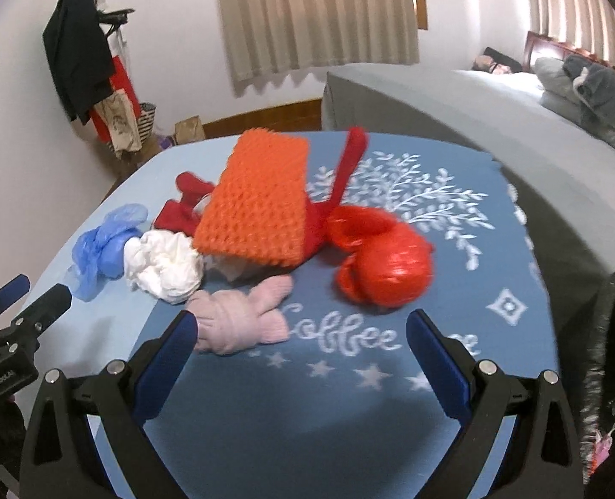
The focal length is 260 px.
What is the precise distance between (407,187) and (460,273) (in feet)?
0.376

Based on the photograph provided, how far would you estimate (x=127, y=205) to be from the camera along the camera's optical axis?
22.5 cm

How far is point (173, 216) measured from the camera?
22.7 cm

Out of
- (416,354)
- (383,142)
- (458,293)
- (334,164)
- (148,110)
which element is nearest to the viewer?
(416,354)

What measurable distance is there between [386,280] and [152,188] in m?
0.349

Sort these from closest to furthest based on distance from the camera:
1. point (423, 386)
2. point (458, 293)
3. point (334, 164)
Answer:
1. point (423, 386)
2. point (458, 293)
3. point (334, 164)

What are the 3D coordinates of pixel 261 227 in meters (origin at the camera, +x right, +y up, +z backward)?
(-0.027, 0.013, -0.151)

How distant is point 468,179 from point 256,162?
0.773 ft

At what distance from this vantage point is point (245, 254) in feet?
0.473

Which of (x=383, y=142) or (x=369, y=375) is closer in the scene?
(x=369, y=375)

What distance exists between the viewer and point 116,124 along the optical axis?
3.047 ft

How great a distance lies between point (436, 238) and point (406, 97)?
0.775 meters

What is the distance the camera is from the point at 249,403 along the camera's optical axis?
127 mm

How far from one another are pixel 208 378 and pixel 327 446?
0.081 m

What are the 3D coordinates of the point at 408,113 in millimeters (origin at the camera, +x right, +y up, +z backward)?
(329, 438, -717)

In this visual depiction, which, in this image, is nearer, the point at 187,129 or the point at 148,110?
the point at 148,110

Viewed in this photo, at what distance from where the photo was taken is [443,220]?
0.692ft

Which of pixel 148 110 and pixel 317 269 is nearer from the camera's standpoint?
pixel 317 269

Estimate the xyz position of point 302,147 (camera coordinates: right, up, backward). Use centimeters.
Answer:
(-0.4, 8.4, -20.5)

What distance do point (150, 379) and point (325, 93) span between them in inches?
67.16

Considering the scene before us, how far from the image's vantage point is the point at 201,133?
1.761 meters

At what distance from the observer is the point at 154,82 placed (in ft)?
4.681

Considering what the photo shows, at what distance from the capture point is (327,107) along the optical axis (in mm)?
1422
